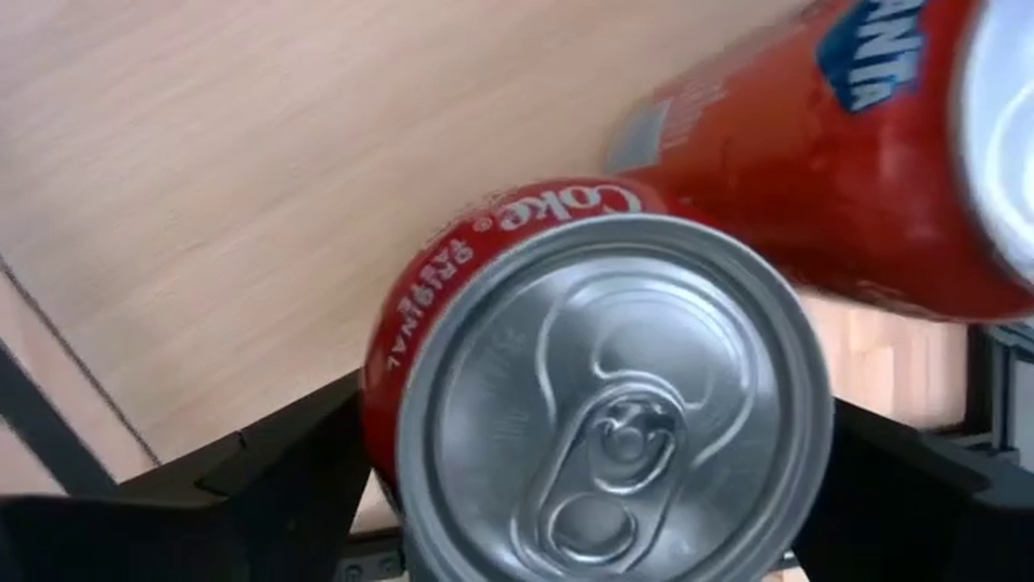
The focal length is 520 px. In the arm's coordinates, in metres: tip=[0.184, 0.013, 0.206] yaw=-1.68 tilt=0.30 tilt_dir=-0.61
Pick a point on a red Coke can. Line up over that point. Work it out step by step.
Red Coke can: pixel (606, 403)
Spot straight below the gripper: (563, 383)
Offset right in the image ≈ -0.005 m, ignoring height (the point only appears right of the landing spot because of the viewpoint)
Offset up in the image ≈ 0.010 m, ignoring height (the point only appears below the landing spot because of the viewpoint)
Image right, in the arm's axes = (cos(yaw), sin(yaw)) = (cos(-1.68), sin(-1.68)) = (-0.109, -0.994)
Image up, in the arm's axes = (-sin(yaw), cos(yaw)) = (0.994, -0.109)
Move = offset right × image right + offset up × image up = -0.005 × (-0.109, -0.994) + 0.010 × (0.994, -0.109) = (0.010, 0.004) m
New position = tip + move = (0.184, 0.013) + (0.010, 0.004) = (0.194, 0.017) m
Distance to move = √(0.010² + 0.004²) = 0.011 m
Lined up already (within 0.02 m)? 0.011 < 0.02, so yes
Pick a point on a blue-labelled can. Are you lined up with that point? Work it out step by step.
Blue-labelled can: pixel (840, 162)
Spot straight below the gripper: (563, 383)
Offset right in the image ≈ 0.032 m
Offset up in the image ≈ 0.041 m
Image right, in the arm's axes = (cos(yaw), sin(yaw)) = (cos(-1.68), sin(-1.68)) = (-0.109, -0.994)
Image up, in the arm's axes = (-sin(yaw), cos(yaw)) = (0.994, -0.109)
Move = offset right × image right + offset up × image up = 0.032 × (-0.109, -0.994) + 0.041 × (0.994, -0.109) = (0.037, -0.036) m
New position = tip + move = (0.184, 0.013) + (0.037, -0.036) = (0.221, -0.023) m
Distance to move = √(0.037² + (-0.036)²) = 0.052 m
Lined up (within 0.02 m)? 0.052 ≥ 0.02, so no
